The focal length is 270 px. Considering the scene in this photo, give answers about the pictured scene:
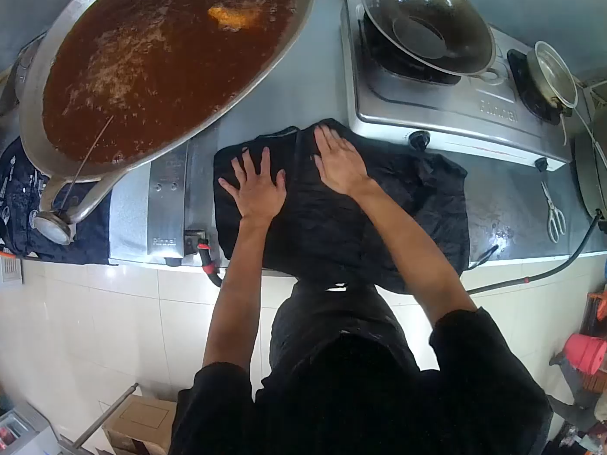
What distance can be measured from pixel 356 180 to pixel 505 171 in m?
0.479

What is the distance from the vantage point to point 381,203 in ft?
1.427

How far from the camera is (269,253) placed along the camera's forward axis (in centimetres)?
54.8

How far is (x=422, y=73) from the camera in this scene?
42.9 cm

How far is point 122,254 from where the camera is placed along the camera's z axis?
0.525 meters

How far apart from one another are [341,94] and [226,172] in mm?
307

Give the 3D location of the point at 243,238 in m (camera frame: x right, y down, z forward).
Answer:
(-0.104, 0.019, 0.454)

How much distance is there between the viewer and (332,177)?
1.588ft

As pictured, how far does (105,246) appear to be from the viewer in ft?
1.726

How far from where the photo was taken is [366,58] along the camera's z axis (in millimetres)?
430

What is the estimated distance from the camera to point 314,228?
1.760 ft

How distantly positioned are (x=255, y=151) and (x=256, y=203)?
0.124 meters

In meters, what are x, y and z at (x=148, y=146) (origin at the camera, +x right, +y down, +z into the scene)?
(-0.191, -0.099, 0.279)

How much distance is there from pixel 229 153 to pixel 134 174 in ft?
0.802

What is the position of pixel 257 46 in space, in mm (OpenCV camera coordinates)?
(-60, -232, 284)

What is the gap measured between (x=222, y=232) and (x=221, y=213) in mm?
39

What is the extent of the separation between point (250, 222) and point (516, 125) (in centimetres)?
64.6

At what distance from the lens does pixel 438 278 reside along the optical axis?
33.4cm
